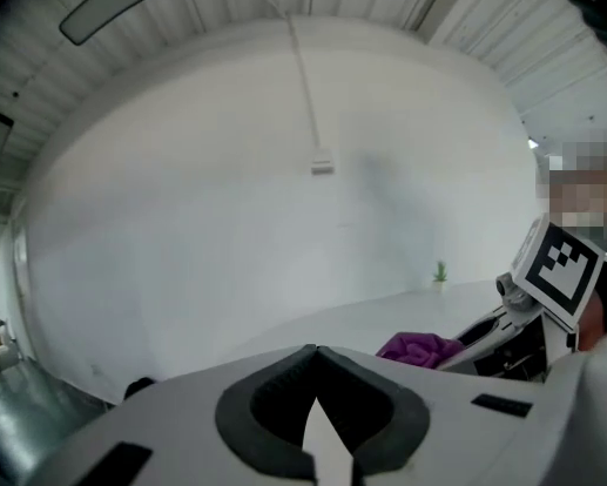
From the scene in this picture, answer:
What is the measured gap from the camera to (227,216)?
66.3cm

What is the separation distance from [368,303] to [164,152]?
1104mm

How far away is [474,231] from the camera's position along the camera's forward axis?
0.678 meters

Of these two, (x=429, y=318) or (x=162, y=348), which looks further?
(x=162, y=348)

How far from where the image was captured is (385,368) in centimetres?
7.0

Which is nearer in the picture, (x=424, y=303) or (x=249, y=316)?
(x=424, y=303)

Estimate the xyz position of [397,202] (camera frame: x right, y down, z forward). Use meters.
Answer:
(0.387, -0.174, 0.675)

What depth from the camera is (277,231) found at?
2.178 feet

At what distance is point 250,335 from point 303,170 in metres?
0.688

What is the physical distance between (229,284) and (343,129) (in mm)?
790

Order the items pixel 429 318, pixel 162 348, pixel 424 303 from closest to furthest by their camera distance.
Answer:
pixel 429 318 → pixel 424 303 → pixel 162 348

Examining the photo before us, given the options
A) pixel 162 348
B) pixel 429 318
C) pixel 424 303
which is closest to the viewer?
pixel 429 318

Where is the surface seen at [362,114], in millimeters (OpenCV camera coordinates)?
(255, -586, 688)

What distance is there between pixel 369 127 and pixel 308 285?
73.0cm

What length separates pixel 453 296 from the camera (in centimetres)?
50.6

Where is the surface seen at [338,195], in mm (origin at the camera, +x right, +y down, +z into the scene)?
(135, -187, 672)

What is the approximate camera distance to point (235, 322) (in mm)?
649

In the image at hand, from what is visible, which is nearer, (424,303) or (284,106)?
(424,303)

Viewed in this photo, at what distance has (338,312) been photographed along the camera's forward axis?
59.2cm

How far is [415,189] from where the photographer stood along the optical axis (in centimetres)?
67.9

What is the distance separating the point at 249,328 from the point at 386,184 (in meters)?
0.811

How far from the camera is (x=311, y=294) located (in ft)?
2.152

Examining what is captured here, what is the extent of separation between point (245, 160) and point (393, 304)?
0.792 metres
